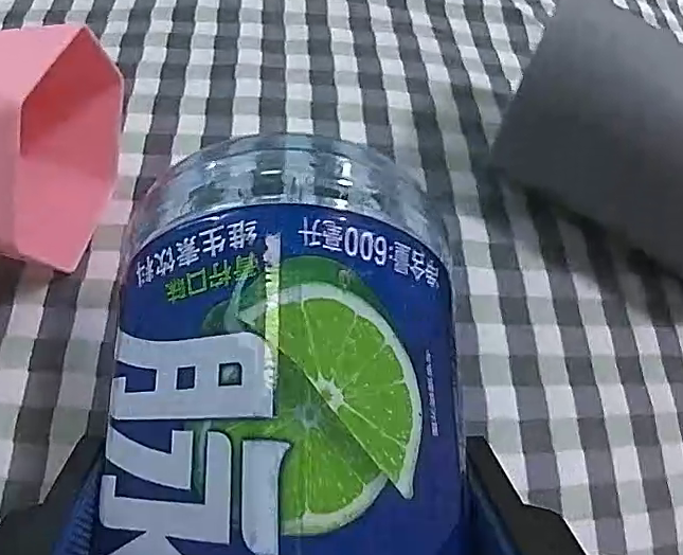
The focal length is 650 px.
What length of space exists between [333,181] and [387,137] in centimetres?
12.2

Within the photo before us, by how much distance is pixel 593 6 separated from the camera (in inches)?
7.07

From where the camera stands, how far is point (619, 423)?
0.586 ft

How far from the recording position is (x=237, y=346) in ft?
0.31

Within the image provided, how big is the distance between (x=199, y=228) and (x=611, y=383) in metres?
0.14

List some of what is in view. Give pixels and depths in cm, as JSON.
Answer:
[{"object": "blue lime-drink bottle", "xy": [280, 439], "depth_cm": 8.8}]

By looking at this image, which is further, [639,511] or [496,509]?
[639,511]

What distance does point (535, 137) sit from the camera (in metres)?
0.19

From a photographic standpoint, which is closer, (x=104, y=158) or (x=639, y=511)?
(x=639, y=511)

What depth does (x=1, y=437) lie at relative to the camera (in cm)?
14.5

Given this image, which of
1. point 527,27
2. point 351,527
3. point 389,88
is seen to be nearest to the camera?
point 351,527

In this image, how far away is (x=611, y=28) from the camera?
176 mm

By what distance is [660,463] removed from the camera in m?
0.17

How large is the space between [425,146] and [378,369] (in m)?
0.15

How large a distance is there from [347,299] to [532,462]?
0.313 ft

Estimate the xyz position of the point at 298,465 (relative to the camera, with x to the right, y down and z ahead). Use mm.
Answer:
(-6, 26, 86)

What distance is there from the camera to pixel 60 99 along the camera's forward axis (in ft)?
0.56

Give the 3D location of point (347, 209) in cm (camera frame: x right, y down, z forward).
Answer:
(0.1, -1.2, 11.0)
